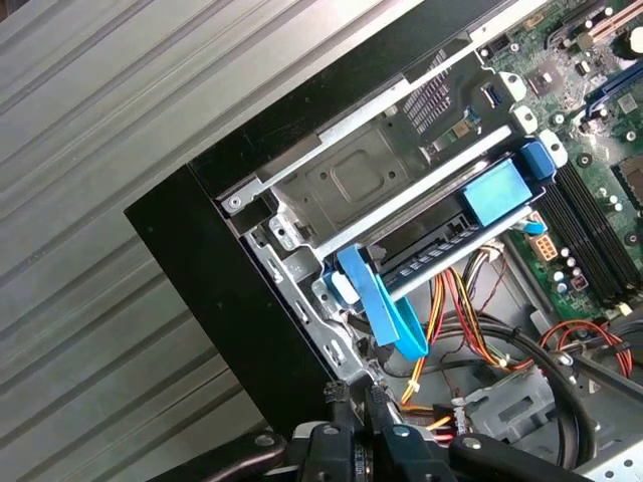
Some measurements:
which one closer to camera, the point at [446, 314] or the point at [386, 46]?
Pretty sure it's the point at [386, 46].
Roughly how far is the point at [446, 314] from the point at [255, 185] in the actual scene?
I'd say 186 mm.
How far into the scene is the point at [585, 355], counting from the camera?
I'd estimate 313 mm.
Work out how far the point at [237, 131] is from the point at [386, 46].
It comes to 72 mm.
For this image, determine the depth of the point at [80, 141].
It's roughly 352 mm from the lens.
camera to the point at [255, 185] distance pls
That's 177 mm.
